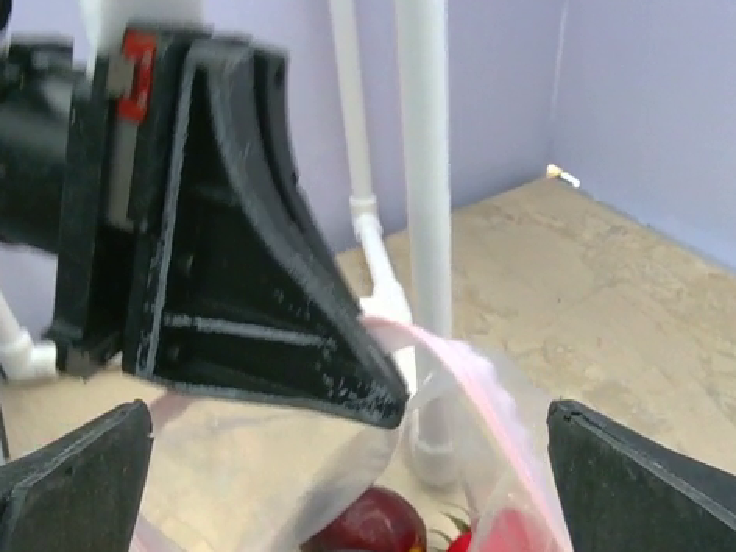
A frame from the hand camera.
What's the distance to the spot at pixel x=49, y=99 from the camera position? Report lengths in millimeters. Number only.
190

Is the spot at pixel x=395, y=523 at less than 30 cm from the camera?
No

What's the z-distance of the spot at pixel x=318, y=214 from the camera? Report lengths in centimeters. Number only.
78.8

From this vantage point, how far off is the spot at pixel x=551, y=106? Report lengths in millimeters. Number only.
904

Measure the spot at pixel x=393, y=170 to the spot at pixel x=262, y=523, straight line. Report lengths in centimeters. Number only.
45.3

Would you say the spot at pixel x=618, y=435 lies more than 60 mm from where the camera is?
Yes

